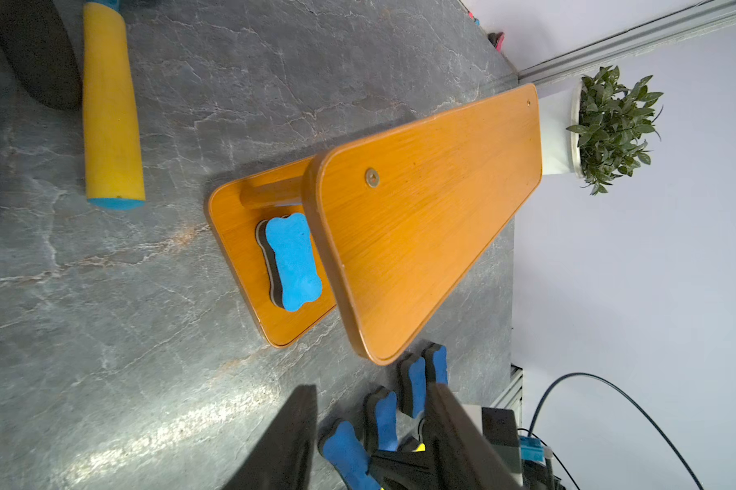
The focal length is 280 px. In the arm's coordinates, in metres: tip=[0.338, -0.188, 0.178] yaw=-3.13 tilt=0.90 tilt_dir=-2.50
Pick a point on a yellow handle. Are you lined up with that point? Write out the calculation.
Yellow handle: at (112, 115)
Where the gripper would land, going straight down: (213, 316)
Gap right in the image ≈ -0.059 m
Gap up in the image ≈ 0.117 m
Image right, in the arm's axes = (cos(yaw), sin(yaw)) = (cos(-3.13), sin(-3.13)) = (-1.000, -0.012)
Image up, in the arm's axes = (-sin(yaw), cos(yaw)) = (0.012, -1.000)
Move = gap right · image right + gap up · image up = -0.059 · (-1.000, -0.012) + 0.117 · (0.012, -1.000) = (0.060, -0.116) m
Goal = tip + move = (0.338, -0.188) + (0.060, -0.116) = (0.398, -0.304) m
Length of the move = √(0.060² + (-0.116)²) = 0.131 m
Lined up (within 0.02 m)? 0.131 ≥ 0.02, so no
